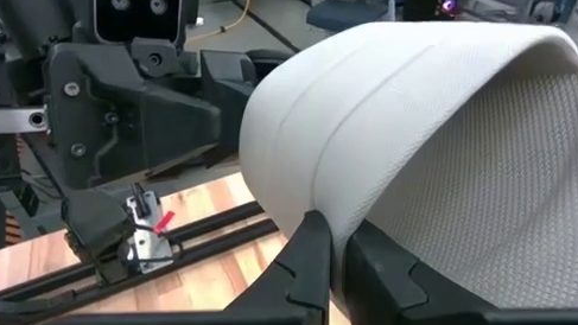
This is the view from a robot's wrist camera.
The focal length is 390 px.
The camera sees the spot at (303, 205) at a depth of 0.11m.
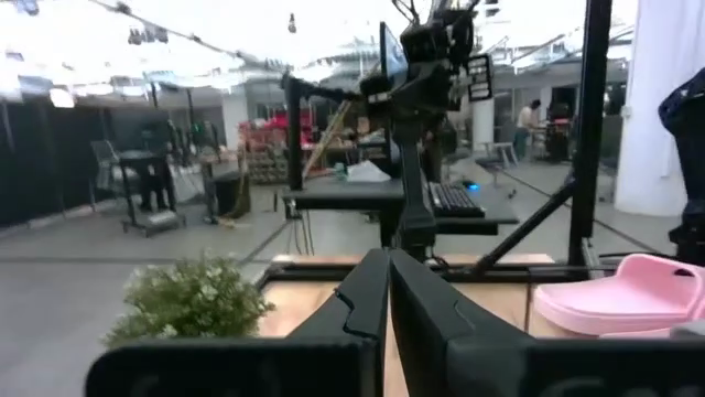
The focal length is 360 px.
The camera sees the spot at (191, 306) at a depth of 0.43m.
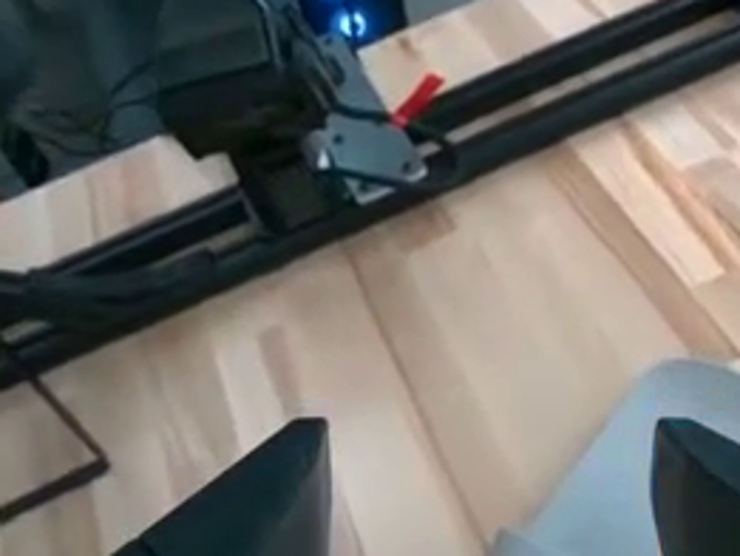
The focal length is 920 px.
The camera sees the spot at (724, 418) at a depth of 0.42m.
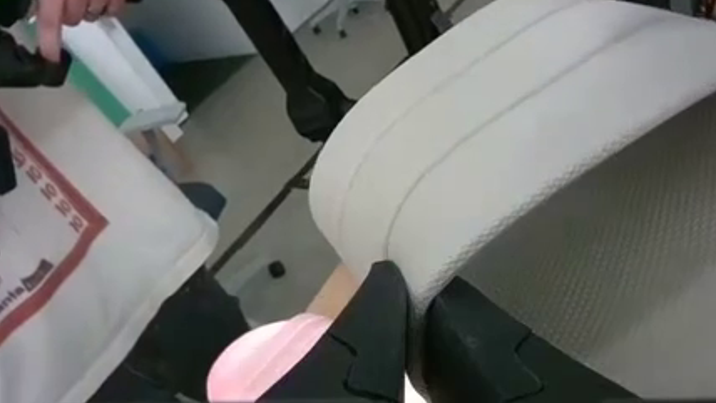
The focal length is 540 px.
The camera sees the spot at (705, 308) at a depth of 0.14m.
